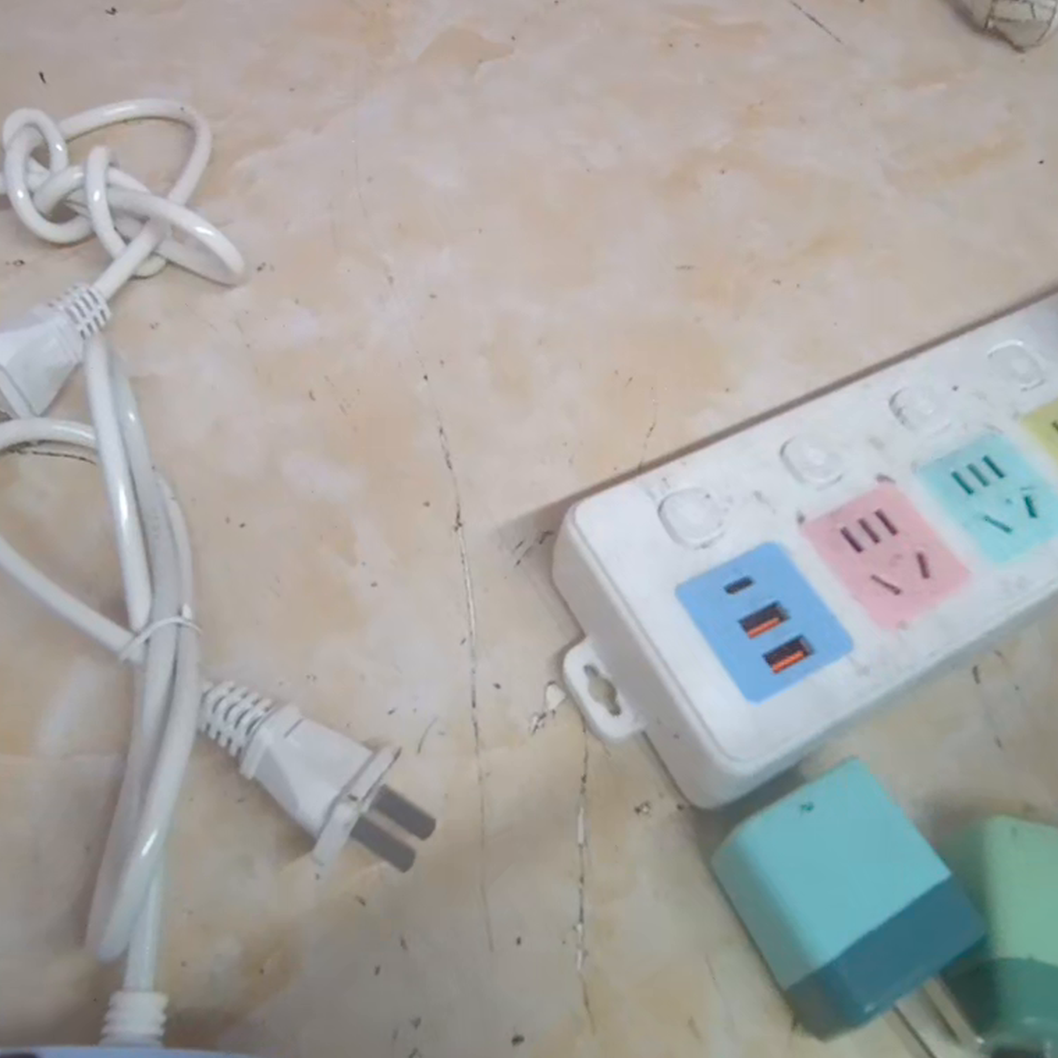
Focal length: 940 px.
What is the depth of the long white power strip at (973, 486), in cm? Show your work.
Real size ≈ 7.9 cm
Opposite edges: (898, 360), (1044, 605)
Apparent size = √((1044 − 898)² + (605 − 360)²) = 285 px
Distance from the camera = focal length × real size ÷ apparent size = 940 × 7.9 ÷ 285 = 26.1 cm
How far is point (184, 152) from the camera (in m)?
0.340
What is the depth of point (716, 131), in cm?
38.4
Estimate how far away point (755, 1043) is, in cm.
21.2
